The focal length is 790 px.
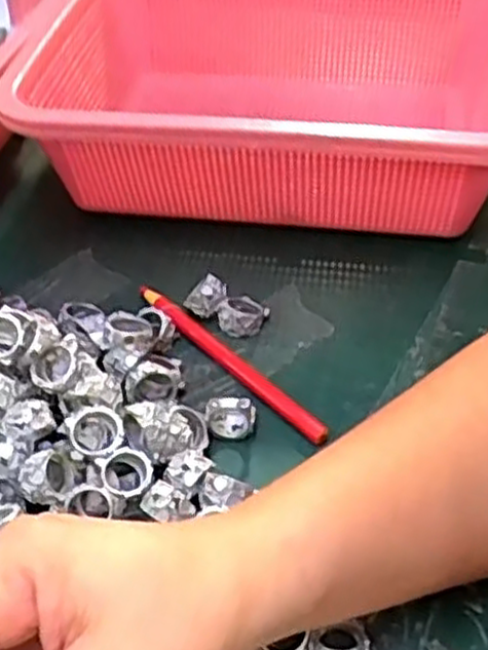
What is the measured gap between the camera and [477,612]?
30.8 centimetres

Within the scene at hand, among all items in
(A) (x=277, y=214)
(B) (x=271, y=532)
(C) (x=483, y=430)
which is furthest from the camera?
(A) (x=277, y=214)

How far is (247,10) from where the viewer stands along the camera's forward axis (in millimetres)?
580

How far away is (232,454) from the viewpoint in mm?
366

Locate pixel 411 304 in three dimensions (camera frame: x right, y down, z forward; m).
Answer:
(0.093, -0.011, 0.437)

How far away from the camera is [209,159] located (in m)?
0.428

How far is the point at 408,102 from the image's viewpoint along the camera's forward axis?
1.890 feet

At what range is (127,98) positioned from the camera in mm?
582

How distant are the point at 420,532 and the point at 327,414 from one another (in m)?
0.129

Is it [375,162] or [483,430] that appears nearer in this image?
[483,430]

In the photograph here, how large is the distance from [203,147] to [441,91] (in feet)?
0.731

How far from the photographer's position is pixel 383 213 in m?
0.451

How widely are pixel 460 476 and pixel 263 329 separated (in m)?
0.171

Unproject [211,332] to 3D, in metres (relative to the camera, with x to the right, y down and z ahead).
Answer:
(-0.017, 0.004, 0.415)

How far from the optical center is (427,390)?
12.00 inches

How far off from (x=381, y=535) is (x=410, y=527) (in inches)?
0.49

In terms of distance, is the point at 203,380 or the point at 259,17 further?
the point at 259,17

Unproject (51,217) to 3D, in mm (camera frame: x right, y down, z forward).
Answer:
(-119, -67, 490)

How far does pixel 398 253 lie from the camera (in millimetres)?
468

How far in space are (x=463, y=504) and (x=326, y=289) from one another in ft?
0.638

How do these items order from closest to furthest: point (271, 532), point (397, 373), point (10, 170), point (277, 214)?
point (271, 532) → point (397, 373) → point (277, 214) → point (10, 170)

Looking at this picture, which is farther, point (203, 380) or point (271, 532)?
point (203, 380)

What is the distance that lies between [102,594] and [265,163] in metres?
0.270
